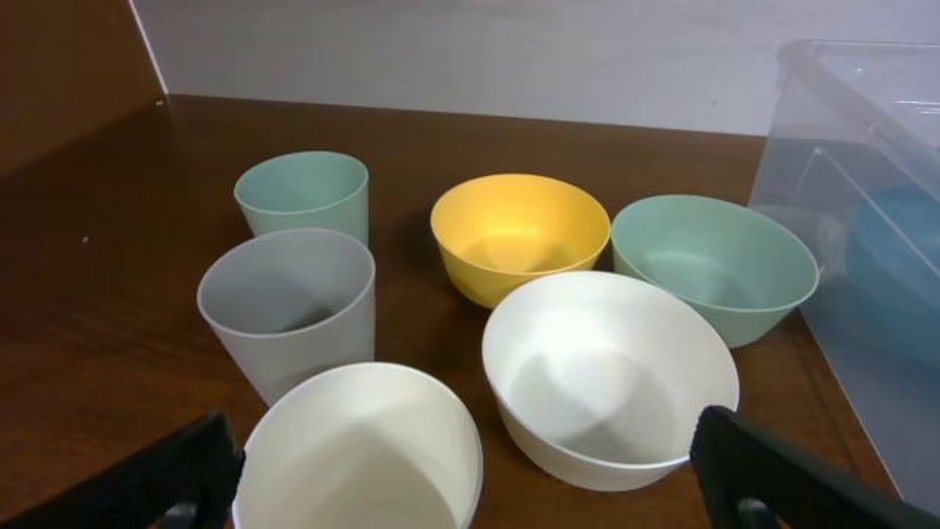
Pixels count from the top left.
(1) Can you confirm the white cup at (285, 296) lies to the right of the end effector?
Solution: No.
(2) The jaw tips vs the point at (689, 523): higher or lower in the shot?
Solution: Higher.
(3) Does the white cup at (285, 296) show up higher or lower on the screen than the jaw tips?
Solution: Higher.
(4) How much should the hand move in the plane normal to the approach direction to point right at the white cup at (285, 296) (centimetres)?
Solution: 10.1 cm left, 5.7 cm down.
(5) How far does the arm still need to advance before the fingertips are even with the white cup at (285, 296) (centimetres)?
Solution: 15.4 cm.
